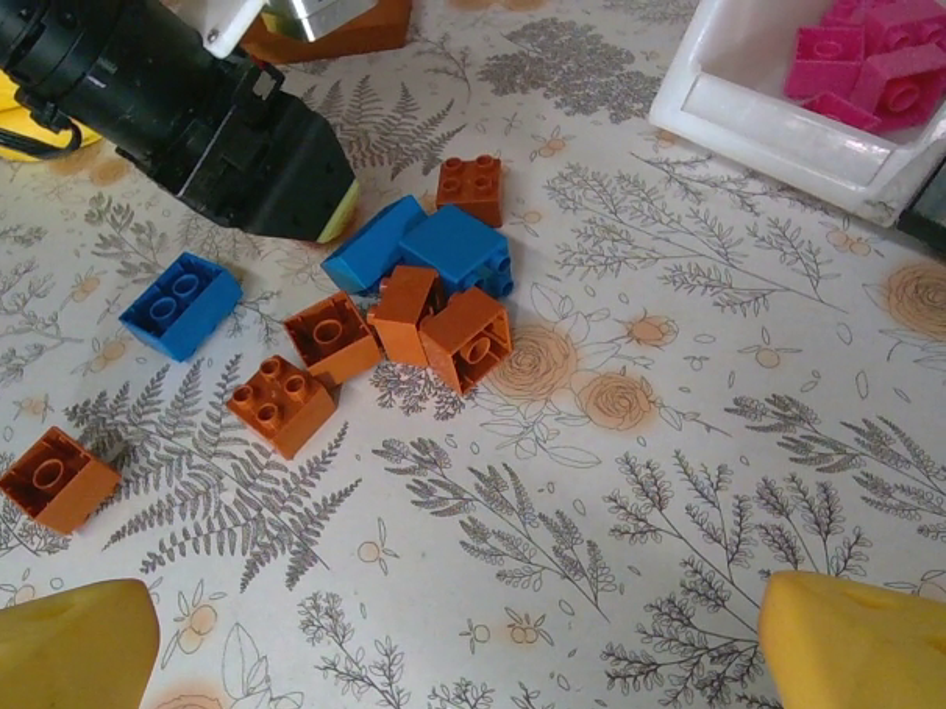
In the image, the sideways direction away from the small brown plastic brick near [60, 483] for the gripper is right.
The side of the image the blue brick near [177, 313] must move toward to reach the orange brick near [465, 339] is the right.
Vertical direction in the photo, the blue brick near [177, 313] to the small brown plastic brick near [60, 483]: down.
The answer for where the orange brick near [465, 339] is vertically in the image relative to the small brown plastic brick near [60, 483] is up.
